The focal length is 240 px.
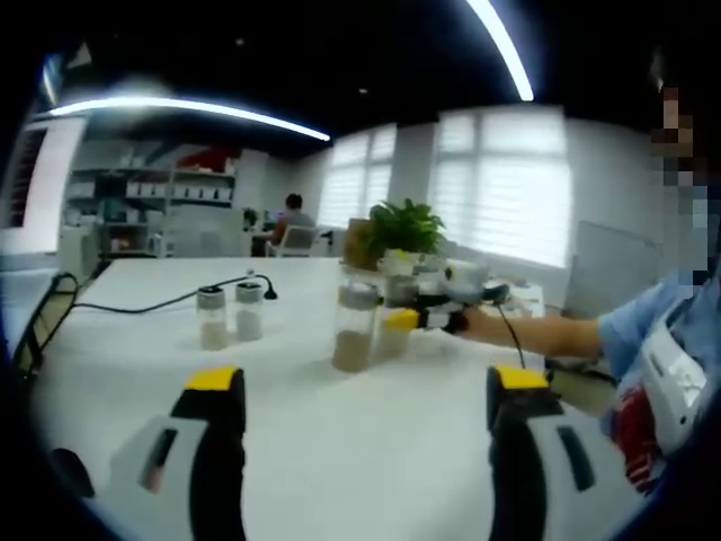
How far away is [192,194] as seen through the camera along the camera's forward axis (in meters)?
3.638

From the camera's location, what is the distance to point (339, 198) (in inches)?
158.42

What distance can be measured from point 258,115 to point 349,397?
13.103 ft

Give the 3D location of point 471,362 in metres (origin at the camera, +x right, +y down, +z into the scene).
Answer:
(0.189, 0.172, 0.370)

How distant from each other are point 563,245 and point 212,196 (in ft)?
18.892

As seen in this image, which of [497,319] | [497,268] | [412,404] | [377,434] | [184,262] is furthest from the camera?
[497,268]

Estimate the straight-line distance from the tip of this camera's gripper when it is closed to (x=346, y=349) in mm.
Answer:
200

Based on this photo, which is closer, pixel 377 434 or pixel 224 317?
pixel 377 434

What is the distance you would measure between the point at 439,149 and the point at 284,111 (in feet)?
8.905

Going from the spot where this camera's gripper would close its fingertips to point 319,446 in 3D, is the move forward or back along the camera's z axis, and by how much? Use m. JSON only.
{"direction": "forward", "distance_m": 0.048}

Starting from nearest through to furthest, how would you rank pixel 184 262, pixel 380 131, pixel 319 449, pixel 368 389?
1. pixel 319 449
2. pixel 368 389
3. pixel 184 262
4. pixel 380 131

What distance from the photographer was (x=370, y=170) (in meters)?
3.514

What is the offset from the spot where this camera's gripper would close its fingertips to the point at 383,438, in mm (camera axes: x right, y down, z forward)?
(20, 126, 69)

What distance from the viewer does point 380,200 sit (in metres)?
3.382

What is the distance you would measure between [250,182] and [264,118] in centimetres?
195.1

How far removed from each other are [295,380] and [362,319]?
0.401ft

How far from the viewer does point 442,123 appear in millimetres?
2562

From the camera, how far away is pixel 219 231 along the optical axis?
1.239 metres

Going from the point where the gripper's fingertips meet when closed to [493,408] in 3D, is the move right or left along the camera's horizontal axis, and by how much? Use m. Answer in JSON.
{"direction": "right", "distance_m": 0.056}

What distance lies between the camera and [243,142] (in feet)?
13.979

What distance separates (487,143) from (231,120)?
15.150ft

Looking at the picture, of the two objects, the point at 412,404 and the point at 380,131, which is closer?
the point at 412,404

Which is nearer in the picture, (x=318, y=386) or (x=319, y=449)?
(x=319, y=449)

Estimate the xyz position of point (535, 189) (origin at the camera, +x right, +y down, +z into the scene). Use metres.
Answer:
(1.737, -0.793, 1.861)

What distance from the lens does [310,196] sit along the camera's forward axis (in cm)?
470.6

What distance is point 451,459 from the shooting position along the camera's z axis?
0.162 metres

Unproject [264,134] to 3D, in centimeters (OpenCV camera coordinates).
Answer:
(-234.0, -301.9, 437.7)
